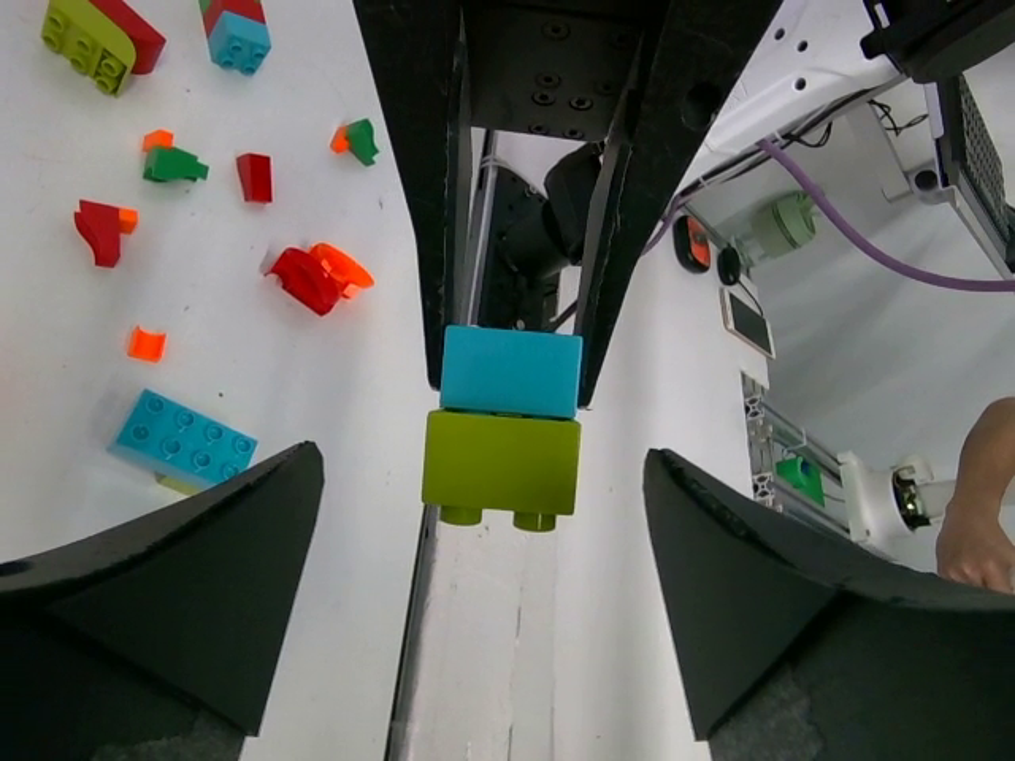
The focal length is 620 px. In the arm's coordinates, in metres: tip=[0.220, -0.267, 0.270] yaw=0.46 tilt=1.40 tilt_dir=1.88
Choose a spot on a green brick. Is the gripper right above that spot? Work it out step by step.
Green brick: at (487, 460)
Where the gripper would land: (480, 458)
Gap right in the image ≈ -0.006 m
Gap up in the image ≈ -0.005 m
Image right, in the arm's axes = (cos(yaw), sin(yaw)) = (cos(0.46), sin(0.46)) = (0.896, 0.444)
Image up, in the arm's axes = (-sin(yaw), cos(yaw)) = (-0.444, 0.896)
Move = gap right × image right + gap up × image up = -0.006 × (0.896, 0.444) + (-0.005) × (-0.444, 0.896) = (-0.003, -0.007) m
Goal = tip + move = (0.220, -0.267) + (-0.003, -0.007) = (0.217, -0.274) m
Length of the move = √((-0.003)² + (-0.007)²) = 0.008 m
Lined up (within 0.02 m)? 0.008 < 0.02, so yes
